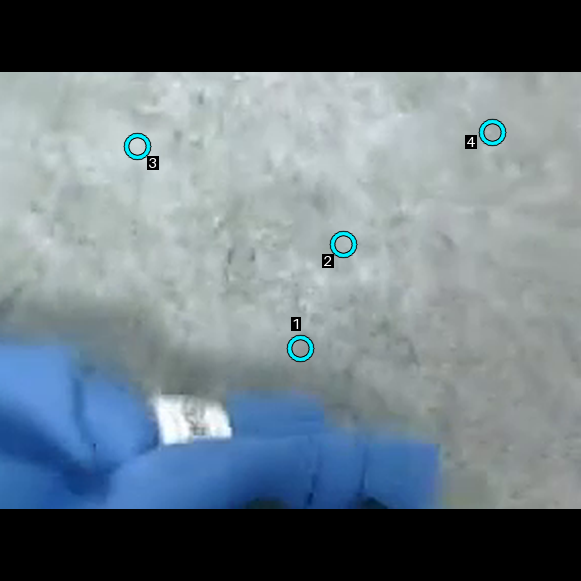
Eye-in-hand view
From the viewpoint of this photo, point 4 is 15.6cm away.
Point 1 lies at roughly 15.0cm from the camera.
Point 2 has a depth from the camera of 15.2cm.
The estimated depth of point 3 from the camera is 14.8cm.
